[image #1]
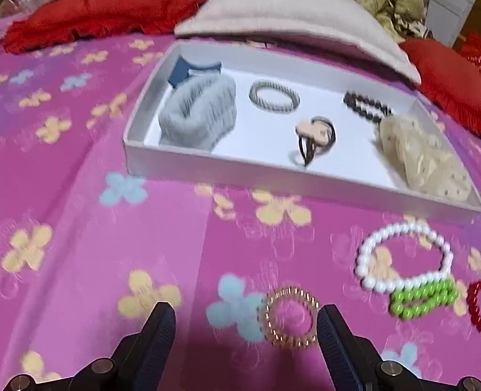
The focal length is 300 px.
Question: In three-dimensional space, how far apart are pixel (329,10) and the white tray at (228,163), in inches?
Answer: 15

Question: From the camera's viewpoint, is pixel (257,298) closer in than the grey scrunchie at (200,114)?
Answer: yes

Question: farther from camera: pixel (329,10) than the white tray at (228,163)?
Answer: yes

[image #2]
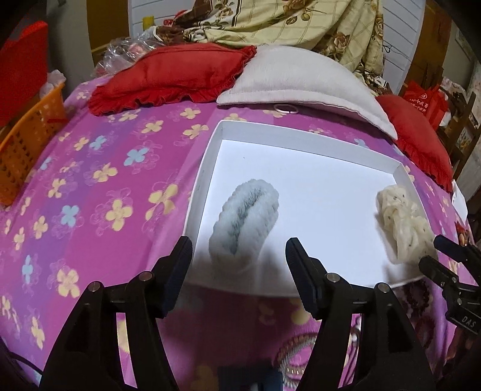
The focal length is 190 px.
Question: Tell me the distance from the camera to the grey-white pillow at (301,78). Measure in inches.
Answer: 11

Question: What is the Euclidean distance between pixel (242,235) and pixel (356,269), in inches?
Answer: 6

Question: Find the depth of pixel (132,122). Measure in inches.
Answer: 11

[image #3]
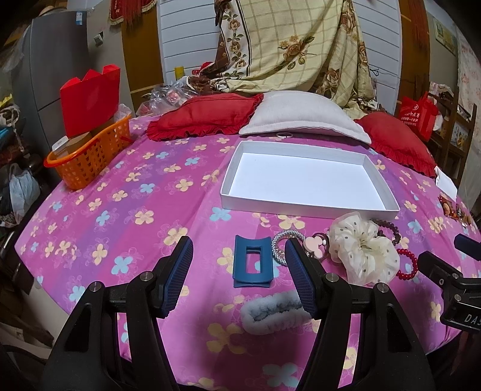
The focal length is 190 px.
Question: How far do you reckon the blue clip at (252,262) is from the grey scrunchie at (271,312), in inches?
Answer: 4

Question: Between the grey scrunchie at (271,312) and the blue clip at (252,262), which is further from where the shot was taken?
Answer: blue clip

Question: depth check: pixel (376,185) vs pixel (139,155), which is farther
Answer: pixel (139,155)

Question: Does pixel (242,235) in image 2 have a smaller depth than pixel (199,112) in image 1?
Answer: yes

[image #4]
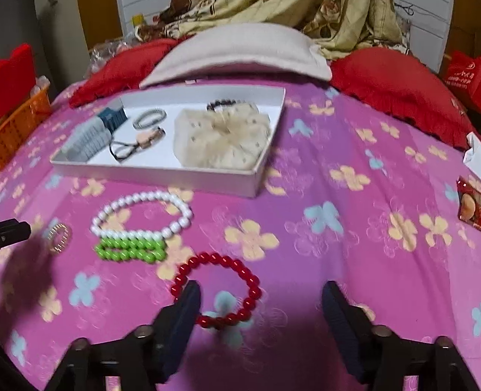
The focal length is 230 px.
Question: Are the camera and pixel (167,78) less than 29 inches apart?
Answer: yes

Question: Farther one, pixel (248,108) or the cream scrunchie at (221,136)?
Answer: pixel (248,108)

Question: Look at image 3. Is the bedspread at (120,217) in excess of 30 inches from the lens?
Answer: no

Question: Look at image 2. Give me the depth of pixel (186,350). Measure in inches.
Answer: 4

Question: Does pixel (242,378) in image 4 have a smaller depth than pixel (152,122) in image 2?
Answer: yes

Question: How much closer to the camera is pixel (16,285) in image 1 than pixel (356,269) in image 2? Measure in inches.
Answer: 1

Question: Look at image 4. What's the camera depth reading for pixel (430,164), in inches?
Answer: 10

